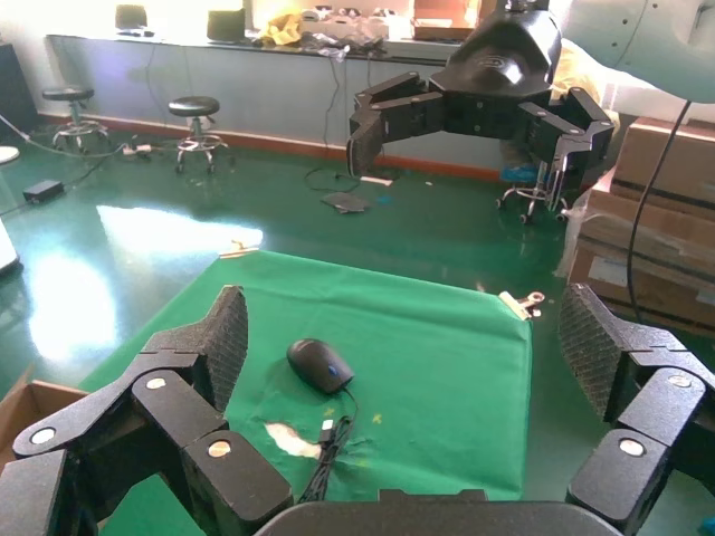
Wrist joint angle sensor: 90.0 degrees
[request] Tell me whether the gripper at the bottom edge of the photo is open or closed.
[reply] The gripper is open, with its two fingers spread wide apart.
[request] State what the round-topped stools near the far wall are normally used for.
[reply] They are normally used for sitting on.
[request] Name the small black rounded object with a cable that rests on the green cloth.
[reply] It is a wired computer mouse.
[request] Report the depth value at the surface at (305,307). Measure in mm.
[reply] 808
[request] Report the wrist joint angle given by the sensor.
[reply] The wrist joint angle is 90.0 degrees.
[request] Depth estimate for the mouse at (320,364), please. Measure in mm.
[reply] 659
